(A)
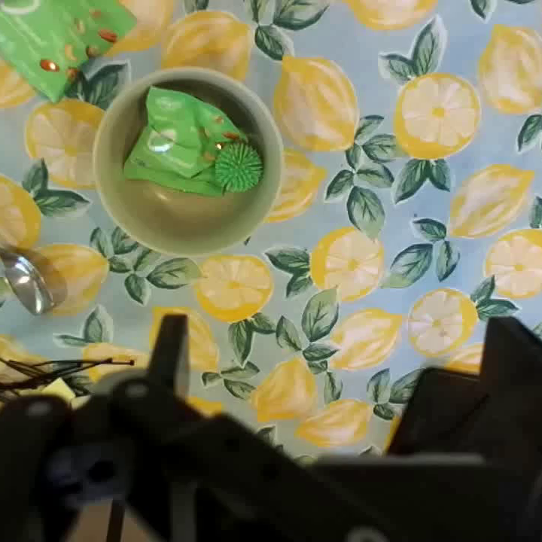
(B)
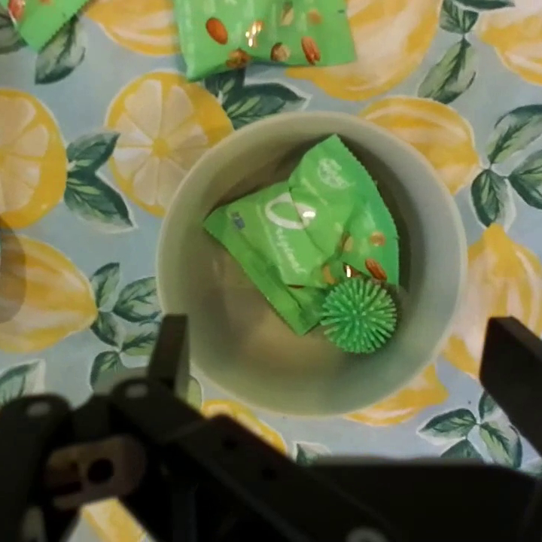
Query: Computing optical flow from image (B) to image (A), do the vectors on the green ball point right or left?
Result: left
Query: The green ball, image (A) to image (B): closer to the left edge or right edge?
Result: right edge
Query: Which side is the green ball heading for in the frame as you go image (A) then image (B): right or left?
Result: right
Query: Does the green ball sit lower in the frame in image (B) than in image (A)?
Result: yes
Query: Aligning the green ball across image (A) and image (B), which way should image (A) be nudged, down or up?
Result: down
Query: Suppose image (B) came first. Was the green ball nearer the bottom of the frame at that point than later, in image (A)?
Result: yes
